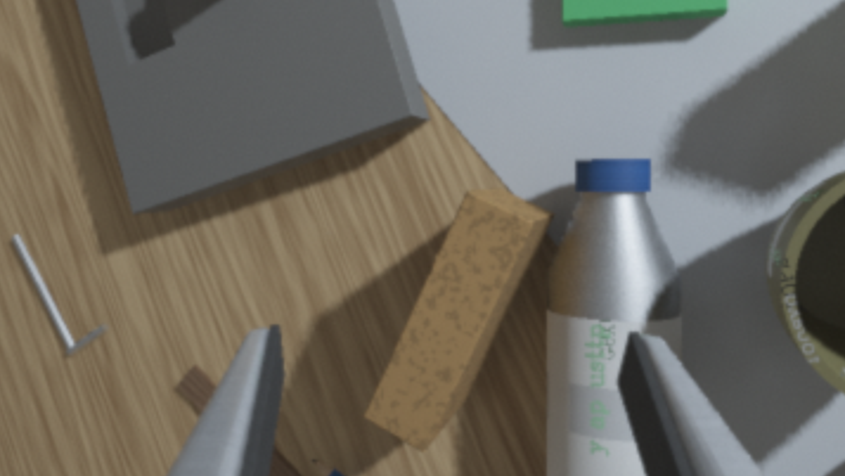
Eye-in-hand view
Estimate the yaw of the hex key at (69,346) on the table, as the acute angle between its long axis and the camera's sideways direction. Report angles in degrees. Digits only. 57
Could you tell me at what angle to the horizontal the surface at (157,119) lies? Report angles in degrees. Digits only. 0
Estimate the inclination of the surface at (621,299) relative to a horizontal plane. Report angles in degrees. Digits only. 9
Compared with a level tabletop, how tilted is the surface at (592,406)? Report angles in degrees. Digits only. 14
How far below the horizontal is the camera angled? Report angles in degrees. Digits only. 74
